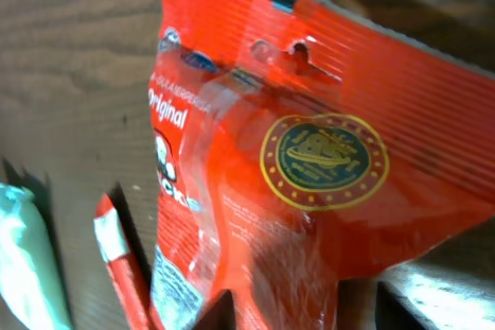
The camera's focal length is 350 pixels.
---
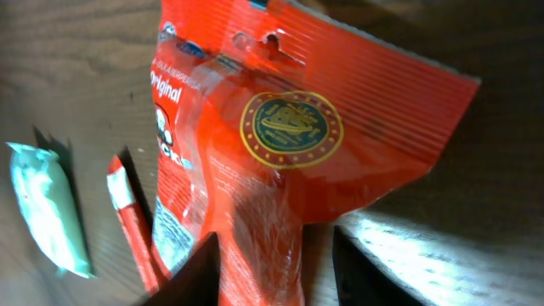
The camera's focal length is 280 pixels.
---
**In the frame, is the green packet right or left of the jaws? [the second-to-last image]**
Left.

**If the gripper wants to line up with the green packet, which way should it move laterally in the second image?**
Left.

